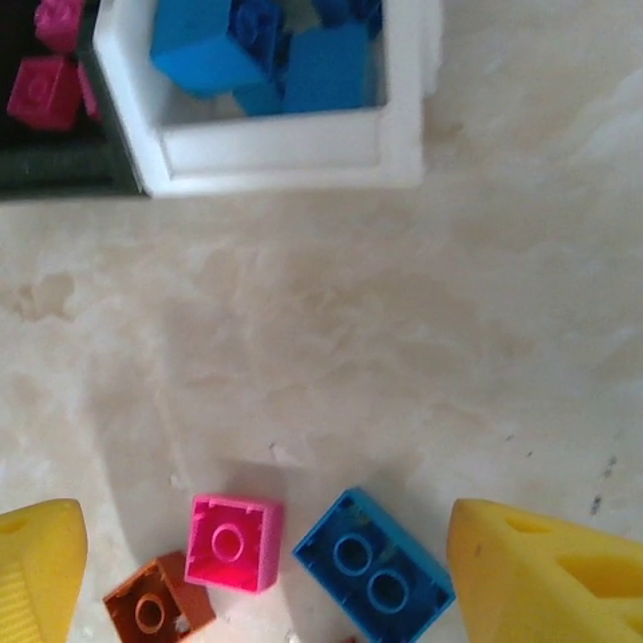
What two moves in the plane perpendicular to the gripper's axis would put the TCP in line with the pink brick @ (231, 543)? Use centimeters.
The in-plane displacement from the gripper axis to the pink brick @ (231, 543) amounts to 1.3 cm left and 9.0 cm down.
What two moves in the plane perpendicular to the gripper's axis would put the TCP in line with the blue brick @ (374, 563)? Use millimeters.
The gripper should go 38 mm right and 81 mm down.
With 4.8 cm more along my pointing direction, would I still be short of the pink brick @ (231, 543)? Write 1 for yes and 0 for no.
1
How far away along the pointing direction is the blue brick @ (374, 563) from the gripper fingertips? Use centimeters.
Approx. 6.0 cm.
